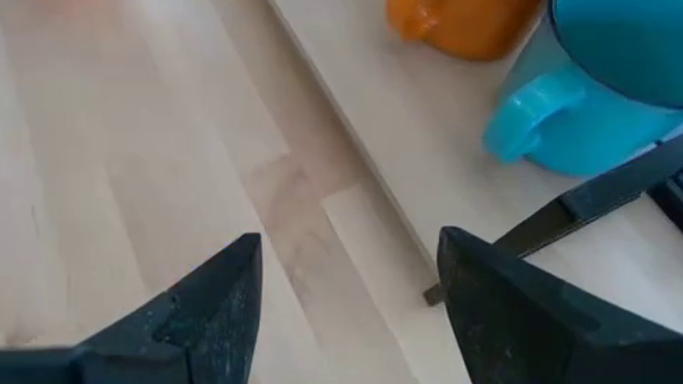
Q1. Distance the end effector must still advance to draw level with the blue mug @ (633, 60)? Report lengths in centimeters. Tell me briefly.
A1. 21.6 centimeters or so.

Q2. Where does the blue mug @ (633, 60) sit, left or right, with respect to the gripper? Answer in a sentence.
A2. Pretty sure it's right.

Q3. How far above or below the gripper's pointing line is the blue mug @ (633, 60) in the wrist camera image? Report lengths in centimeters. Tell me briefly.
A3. Estimate: 2.6 centimeters up.

